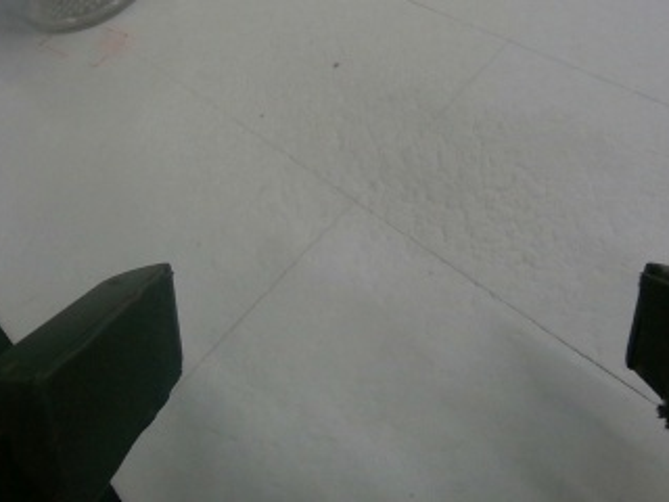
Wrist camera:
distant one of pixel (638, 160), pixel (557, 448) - pixel (638, 160)
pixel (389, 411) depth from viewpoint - 5 inches
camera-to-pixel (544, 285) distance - 5 inches
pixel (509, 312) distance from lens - 5 inches
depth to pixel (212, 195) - 7 inches
